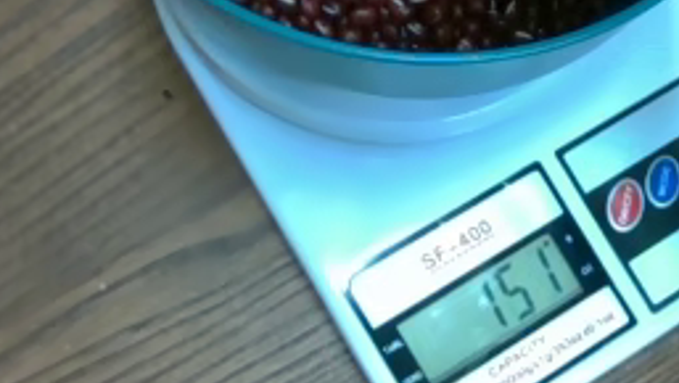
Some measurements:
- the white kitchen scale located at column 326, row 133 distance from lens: 0.247 meters.
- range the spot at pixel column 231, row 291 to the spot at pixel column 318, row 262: 0.034 meters.
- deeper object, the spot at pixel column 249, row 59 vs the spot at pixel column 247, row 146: The spot at pixel column 247, row 146.
